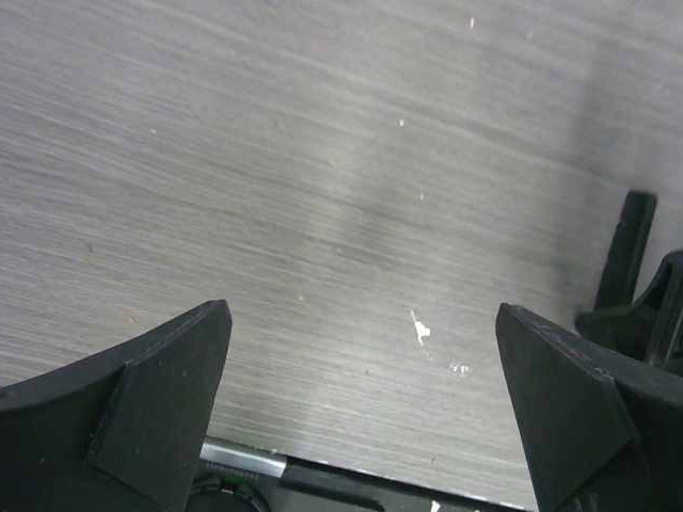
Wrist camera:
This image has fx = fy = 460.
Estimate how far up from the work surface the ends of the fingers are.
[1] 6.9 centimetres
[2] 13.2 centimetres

2

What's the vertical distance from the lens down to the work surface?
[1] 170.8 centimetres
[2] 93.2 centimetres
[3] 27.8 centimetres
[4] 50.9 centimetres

3

